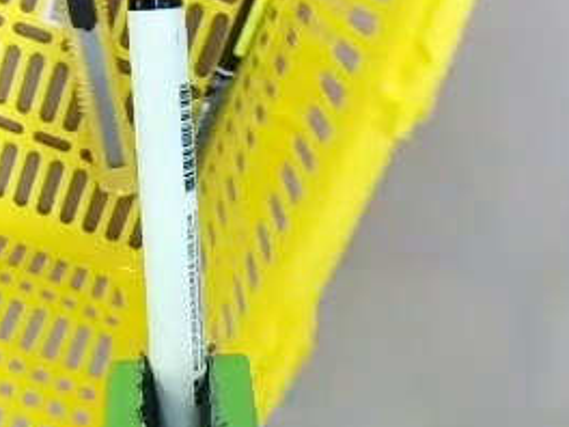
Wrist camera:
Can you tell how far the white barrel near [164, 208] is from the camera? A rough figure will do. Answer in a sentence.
The photo places the white barrel near [164, 208] at a depth of 13 centimeters.

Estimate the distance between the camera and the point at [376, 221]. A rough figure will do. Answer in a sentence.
The photo places the point at [376, 221] at a depth of 44 centimeters.

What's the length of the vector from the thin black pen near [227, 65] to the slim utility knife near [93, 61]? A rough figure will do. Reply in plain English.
Straight-line distance, the thin black pen near [227, 65] to the slim utility knife near [93, 61]: 7 centimeters.

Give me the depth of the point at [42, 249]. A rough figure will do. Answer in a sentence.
As far as I can tell, the point at [42, 249] is 42 centimeters from the camera.

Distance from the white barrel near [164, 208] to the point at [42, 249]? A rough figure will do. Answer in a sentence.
Going straight from the point at [42, 249] to the white barrel near [164, 208] covers 31 centimeters.

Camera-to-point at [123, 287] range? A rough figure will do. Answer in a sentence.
Seen from the camera, the point at [123, 287] lies at a depth of 42 centimeters.

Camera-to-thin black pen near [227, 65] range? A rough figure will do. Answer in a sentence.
The camera is separated from the thin black pen near [227, 65] by 39 centimeters.

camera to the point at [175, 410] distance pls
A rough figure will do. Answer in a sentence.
As far as I can tell, the point at [175, 410] is 14 centimeters from the camera.

